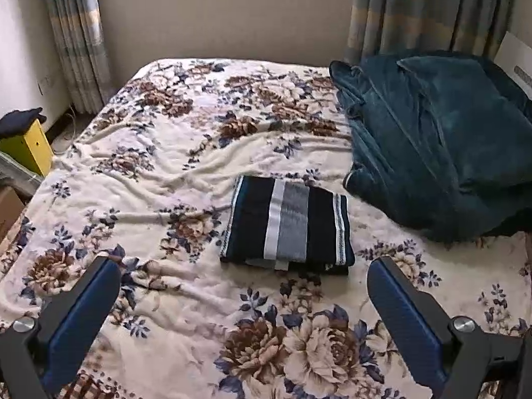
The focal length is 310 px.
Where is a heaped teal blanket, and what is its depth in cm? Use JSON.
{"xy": [453, 143], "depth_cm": 75.9}
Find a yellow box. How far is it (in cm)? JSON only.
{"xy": [28, 143], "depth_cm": 139.0}
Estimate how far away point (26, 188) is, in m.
1.359
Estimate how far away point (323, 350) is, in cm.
55.7
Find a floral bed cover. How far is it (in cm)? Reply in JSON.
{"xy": [189, 138], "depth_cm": 106.9}
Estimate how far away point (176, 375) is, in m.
0.508
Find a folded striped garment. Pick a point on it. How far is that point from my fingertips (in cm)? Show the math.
Where the fingertips would meet: at (240, 249), depth: about 13.1 cm
Folded striped garment: at (288, 225), depth: about 71.3 cm
Ahead = object depth - fingertip depth = 71.3 - 13.1 = 58.2 cm
Right of the fingertips: about 11.0 cm
Down from the fingertips: about 10.0 cm
Straight-line distance = sqrt(ahead^2 + right^2 + down^2) = sqrt(58.2^2 + 11.0^2 + 10.0^2) = 60.1 cm
